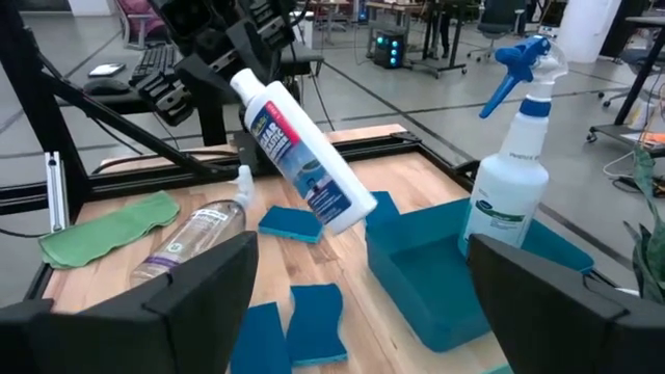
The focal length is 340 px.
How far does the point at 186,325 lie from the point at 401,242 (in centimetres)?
48.9

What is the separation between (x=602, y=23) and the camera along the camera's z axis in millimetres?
4821

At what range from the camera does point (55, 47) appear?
14.713 feet

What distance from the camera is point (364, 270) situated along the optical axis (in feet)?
1.654

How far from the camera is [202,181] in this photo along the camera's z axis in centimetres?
70.5

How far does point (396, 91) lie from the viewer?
4.210 meters

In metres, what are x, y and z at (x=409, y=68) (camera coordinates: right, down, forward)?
(1.179, -1.824, 5.181)

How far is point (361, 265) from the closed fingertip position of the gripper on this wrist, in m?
0.417

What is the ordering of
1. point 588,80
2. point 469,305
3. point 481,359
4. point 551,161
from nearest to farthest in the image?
point 481,359 < point 469,305 < point 551,161 < point 588,80

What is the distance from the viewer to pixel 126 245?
54.1cm

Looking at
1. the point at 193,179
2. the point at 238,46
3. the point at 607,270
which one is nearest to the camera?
the point at 238,46

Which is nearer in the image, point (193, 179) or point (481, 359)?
point (481, 359)

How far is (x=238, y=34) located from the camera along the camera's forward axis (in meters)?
0.352

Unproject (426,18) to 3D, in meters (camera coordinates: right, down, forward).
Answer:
(1.350, -2.437, 4.857)

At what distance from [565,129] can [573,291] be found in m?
4.043

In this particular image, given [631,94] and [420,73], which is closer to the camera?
[631,94]

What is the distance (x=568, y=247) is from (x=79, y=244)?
2.404 ft

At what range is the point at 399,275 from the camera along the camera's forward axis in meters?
0.413

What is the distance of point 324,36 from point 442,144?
12.854 feet

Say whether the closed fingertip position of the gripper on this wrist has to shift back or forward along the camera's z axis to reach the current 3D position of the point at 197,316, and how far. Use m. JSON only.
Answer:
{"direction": "back", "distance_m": 0.040}

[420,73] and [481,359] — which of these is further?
[420,73]

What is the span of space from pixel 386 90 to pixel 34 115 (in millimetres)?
4027

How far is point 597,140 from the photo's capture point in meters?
3.120

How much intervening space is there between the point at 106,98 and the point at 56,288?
722mm

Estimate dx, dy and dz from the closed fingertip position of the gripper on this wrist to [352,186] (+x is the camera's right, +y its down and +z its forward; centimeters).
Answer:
(0.7, -1.9, 19.2)

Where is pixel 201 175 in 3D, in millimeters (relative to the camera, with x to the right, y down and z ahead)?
(-275, -25, 705)

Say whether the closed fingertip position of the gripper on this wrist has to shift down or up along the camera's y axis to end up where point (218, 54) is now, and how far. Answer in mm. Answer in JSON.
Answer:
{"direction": "up", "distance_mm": 165}
